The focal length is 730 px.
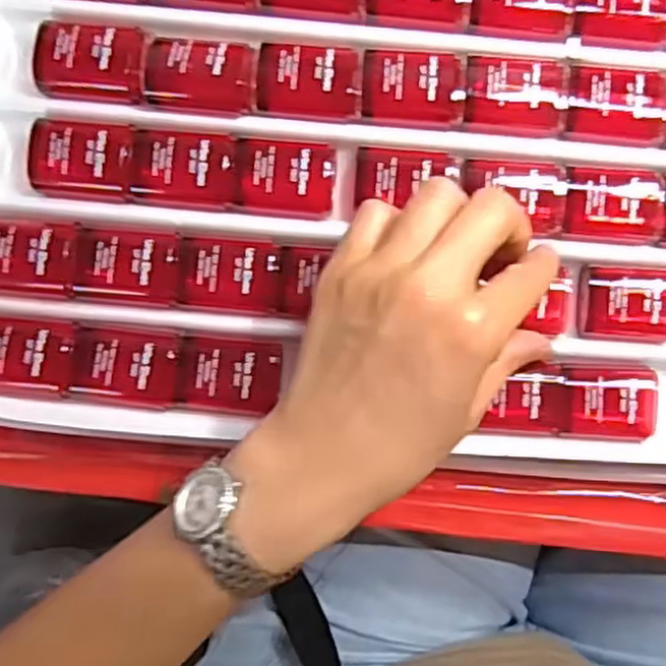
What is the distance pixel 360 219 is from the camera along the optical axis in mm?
274

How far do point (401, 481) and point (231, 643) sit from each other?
0.788ft

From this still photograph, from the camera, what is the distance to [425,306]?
0.238 metres

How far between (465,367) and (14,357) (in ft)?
0.596

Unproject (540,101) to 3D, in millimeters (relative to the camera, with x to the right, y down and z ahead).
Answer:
(87, -96, 292)

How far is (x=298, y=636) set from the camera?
38.5 cm

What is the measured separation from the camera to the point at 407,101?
29.7 centimetres

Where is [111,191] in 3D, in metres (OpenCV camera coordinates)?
(-0.086, -0.057, 0.310)

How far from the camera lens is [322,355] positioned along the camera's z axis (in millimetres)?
256

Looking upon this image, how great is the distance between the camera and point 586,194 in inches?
11.44

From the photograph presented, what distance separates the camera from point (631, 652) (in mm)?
397

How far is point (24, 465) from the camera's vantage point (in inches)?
14.43

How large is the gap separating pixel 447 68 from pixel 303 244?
9.3 centimetres

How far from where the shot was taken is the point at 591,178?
11.53 inches

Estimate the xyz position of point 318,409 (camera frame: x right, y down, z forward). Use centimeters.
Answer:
(-0.3, 2.5, 25.1)

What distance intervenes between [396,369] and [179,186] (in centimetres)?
12.8
